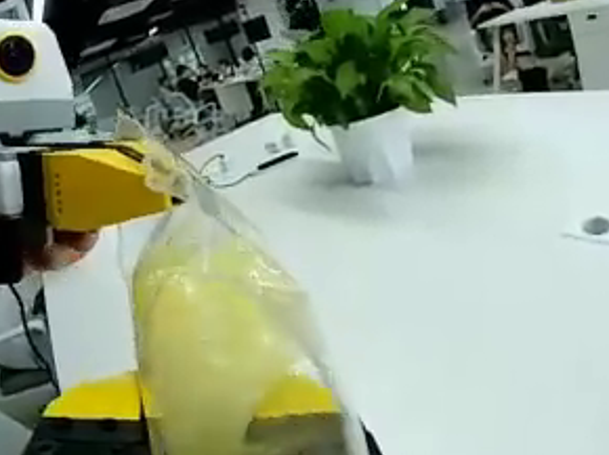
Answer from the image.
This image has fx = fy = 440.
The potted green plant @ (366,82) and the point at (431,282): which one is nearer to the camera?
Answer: The point at (431,282) is in front.
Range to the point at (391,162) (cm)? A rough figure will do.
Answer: Close to 80 centimeters.
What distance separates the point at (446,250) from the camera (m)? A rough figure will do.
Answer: Close to 0.55 meters.
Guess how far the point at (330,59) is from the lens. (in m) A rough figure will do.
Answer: It's about 0.71 meters away.
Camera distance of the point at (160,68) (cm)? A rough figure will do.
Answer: It's 521 centimeters away.
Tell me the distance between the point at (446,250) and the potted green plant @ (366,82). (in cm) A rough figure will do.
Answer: Roughly 32 centimeters in a straight line.
